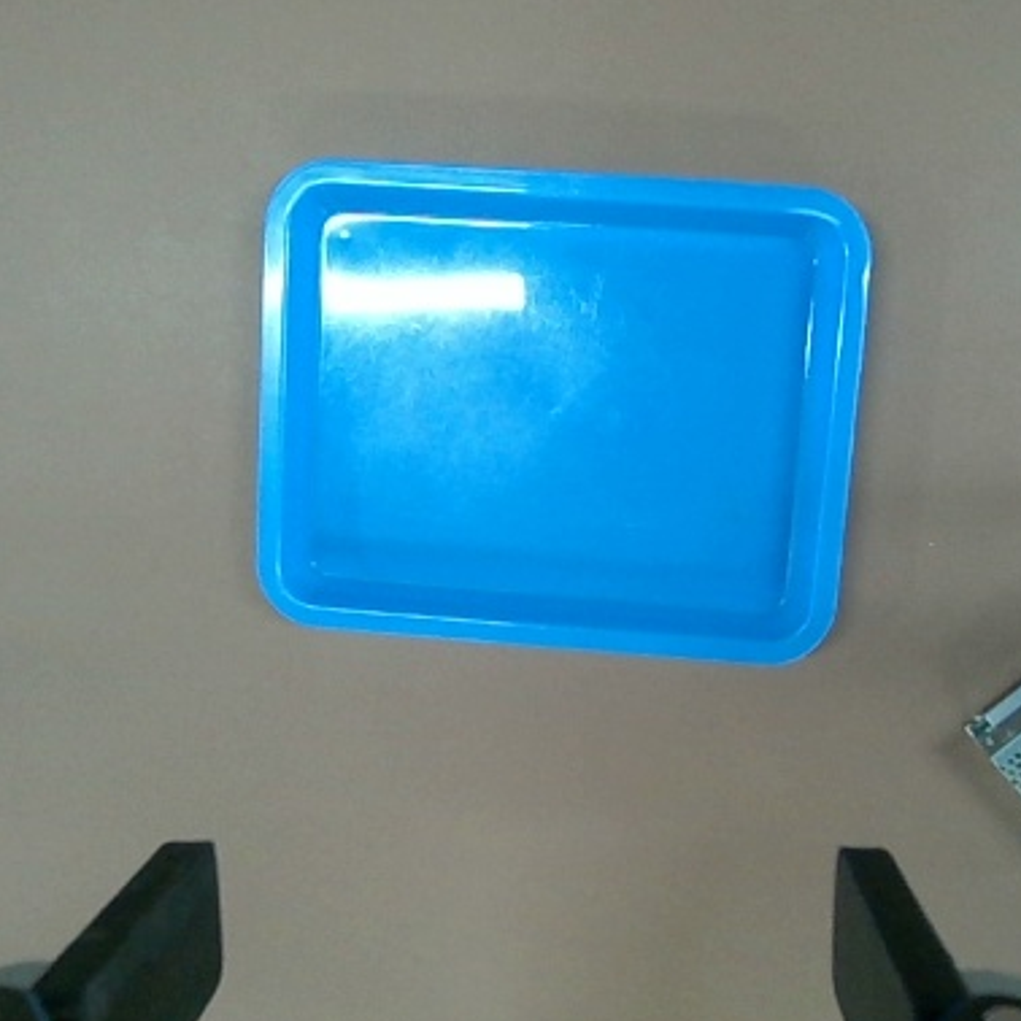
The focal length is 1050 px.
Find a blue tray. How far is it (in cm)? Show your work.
Pixel: (563, 414)
Opposite edges: (261, 390), (856, 430)
Span in pixels = sqrt((856 - 261)**2 + (430 - 390)**2) = 596 px
True span ~ 33.7 cm
Distance = focal length * true span / span in pixels = 1050 * 33.7 / 596 = 59.4 cm
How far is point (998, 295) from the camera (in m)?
0.594
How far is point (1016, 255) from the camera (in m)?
0.591
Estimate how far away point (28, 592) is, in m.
0.645
